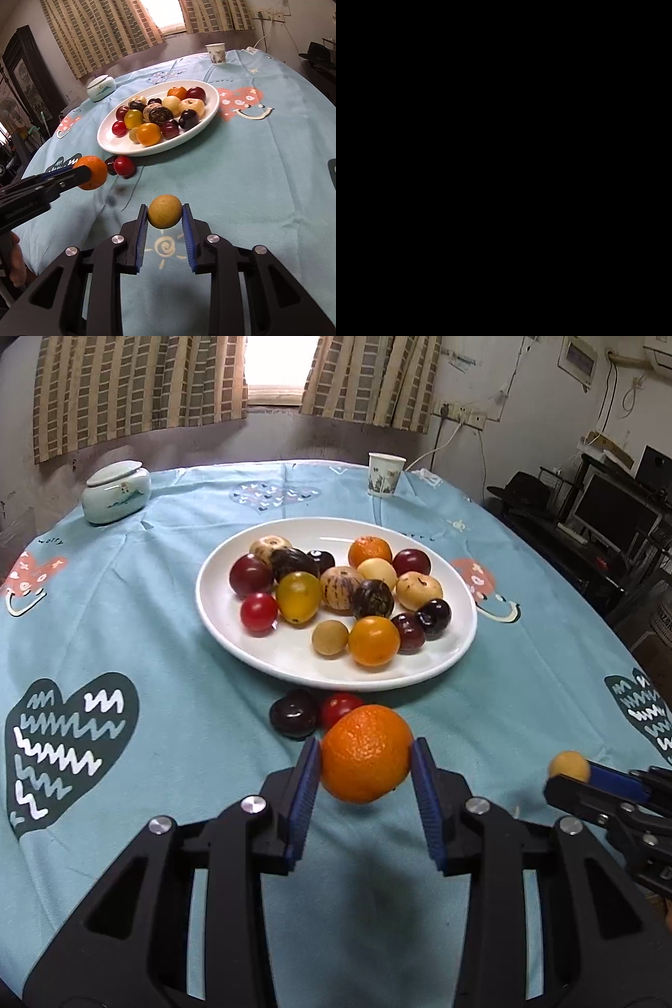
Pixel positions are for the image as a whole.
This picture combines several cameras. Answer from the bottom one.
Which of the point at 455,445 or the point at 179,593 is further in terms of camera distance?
the point at 455,445

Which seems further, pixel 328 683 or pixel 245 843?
pixel 328 683

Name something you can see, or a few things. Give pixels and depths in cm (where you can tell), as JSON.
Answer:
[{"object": "red tomato", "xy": [340, 706]}, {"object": "orange tomato", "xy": [374, 641], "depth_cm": 22.1}, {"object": "dark plum", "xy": [293, 715], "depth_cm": 19.4}, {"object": "yellow-green tomato", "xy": [298, 598], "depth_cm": 24.5}, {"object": "white plate", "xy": [272, 652], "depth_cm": 24.2}, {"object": "paper cup", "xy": [387, 468], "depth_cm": 49.7}]

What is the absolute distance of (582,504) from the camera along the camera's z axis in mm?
1020

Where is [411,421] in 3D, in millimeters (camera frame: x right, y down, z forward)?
(246, -882, 833)

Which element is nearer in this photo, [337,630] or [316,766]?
[316,766]

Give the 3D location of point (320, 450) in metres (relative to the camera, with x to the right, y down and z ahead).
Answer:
(-0.080, -0.832, 0.991)

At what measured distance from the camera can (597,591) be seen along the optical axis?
2.536ft

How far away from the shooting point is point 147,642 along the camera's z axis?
9.39 inches

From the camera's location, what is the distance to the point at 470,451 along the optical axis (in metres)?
1.04

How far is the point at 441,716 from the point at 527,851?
0.17 metres

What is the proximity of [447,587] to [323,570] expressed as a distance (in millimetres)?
130

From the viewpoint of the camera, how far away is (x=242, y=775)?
0.590 ft

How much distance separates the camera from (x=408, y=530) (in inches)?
17.35

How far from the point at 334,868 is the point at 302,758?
8.6 cm

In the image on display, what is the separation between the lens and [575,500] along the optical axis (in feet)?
3.51

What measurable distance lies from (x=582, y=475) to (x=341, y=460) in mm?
1186

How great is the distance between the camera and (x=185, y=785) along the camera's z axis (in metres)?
0.17
